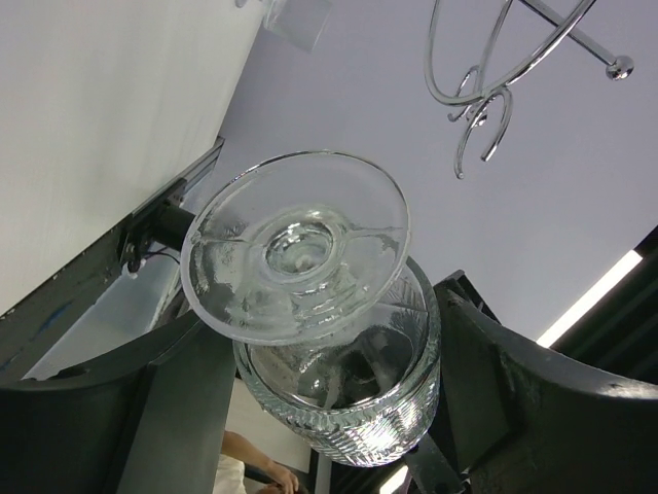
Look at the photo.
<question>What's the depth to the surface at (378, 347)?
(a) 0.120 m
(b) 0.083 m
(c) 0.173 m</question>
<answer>(a) 0.120 m</answer>
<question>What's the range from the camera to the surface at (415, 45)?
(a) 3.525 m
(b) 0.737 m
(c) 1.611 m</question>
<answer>(b) 0.737 m</answer>
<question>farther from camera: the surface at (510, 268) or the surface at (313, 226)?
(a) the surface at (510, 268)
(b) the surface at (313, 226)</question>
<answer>(a) the surface at (510, 268)</answer>
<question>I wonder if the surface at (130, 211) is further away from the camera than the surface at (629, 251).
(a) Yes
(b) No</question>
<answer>(b) No</answer>
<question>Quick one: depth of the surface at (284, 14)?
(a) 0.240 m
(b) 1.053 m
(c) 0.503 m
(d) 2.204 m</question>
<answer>(c) 0.503 m</answer>
